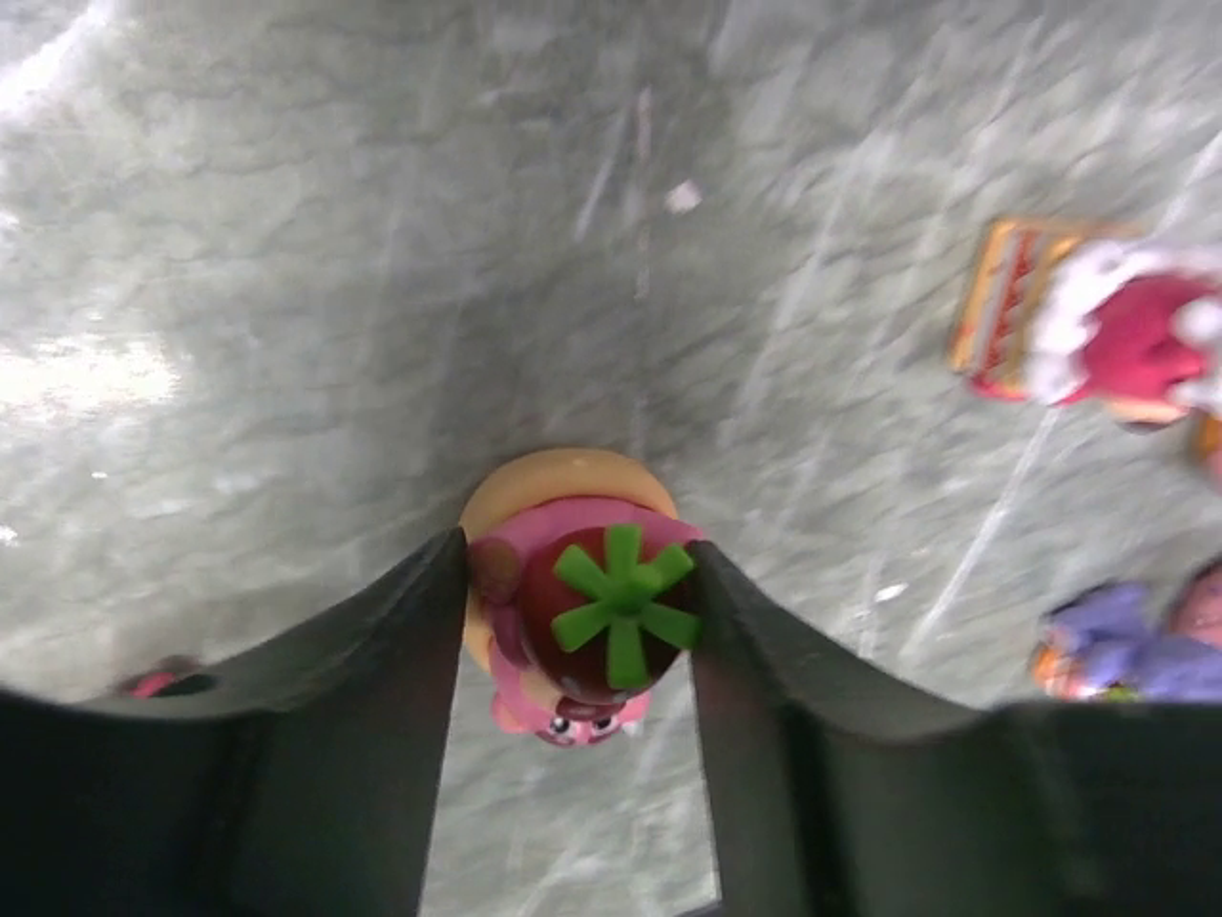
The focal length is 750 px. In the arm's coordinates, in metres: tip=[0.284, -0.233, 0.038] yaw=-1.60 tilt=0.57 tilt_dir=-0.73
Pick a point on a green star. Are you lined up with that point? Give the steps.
Green star: pixel (606, 606)
Where the gripper would land: (578, 552)
Offset right in the image ≈ -0.005 m, after correcting for the viewing angle (in raw pixels, the point is right of the landing spot)
Offset up in the image ≈ 0.006 m, after correcting for the viewing angle (in raw pixels, the point is below the landing spot)
Image right, in the arm's axes = (cos(yaw), sin(yaw)) = (cos(-1.60), sin(-1.60)) = (-0.029, -1.000)
Image up, in the arm's axes = (-sin(yaw), cos(yaw)) = (1.000, -0.029)
Move = offset right × image right + offset up × image up = -0.005 × (-0.029, -1.000) + 0.006 × (1.000, -0.029) = (0.006, 0.005) m
New position = tip + move = (0.284, -0.233) + (0.006, 0.005) = (0.290, -0.228) m
Length of the move = √(0.006² + 0.005²) = 0.008 m
Lined up (within 0.02 m)? 0.008 < 0.02, so yes
